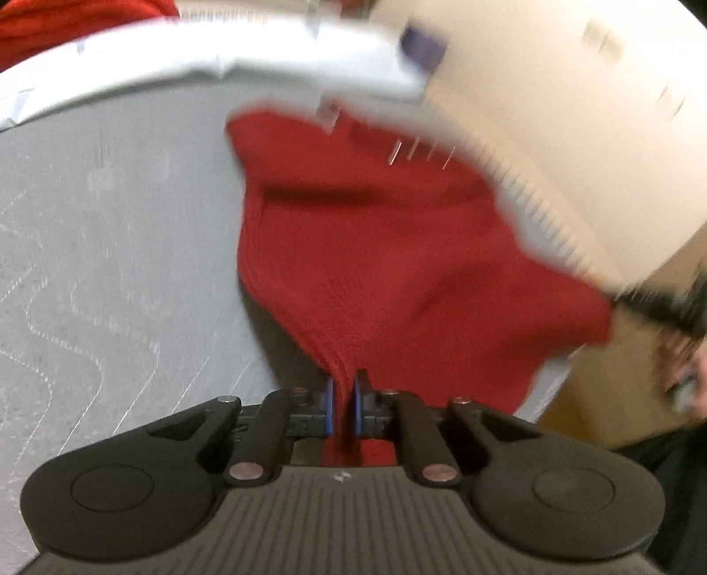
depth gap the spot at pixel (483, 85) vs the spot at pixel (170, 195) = 80 cm
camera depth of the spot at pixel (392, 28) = 125 cm
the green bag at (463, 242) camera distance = no green bag visible
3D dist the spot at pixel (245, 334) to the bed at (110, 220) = 24 cm
